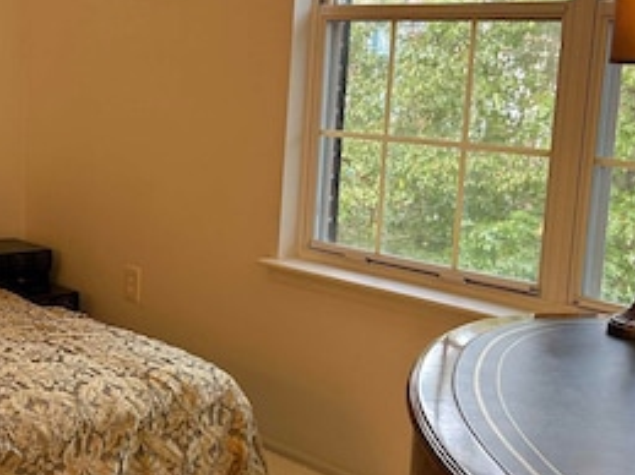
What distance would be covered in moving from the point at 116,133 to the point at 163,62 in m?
0.36

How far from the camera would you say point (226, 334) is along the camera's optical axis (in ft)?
12.0

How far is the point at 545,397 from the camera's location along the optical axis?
5.60 feet

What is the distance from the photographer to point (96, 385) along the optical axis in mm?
2561

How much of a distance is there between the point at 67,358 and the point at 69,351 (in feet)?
0.22

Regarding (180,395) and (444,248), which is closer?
(180,395)

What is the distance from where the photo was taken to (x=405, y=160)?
3241mm

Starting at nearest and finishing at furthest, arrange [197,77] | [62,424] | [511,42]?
[62,424] < [511,42] < [197,77]

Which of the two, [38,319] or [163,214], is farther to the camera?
[163,214]

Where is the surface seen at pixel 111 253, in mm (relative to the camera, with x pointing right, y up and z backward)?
(-761, -59, -4024)

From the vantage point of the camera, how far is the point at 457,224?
314 cm

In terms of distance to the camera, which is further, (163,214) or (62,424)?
(163,214)

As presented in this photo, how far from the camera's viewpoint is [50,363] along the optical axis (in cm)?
265

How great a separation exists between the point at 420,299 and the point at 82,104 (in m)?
1.66

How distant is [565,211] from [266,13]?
3.66 ft

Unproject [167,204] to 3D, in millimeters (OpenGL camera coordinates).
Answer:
(-519, 115, -3796)

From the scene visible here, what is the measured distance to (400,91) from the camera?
10.6 feet

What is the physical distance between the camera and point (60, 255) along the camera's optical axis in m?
4.24

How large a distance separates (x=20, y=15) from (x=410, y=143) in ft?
6.08

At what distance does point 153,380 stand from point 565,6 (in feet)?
4.48

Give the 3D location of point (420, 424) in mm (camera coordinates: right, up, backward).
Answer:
(140, -262, -1572)

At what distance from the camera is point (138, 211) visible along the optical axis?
390cm

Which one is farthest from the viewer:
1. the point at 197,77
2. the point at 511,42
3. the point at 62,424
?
the point at 197,77
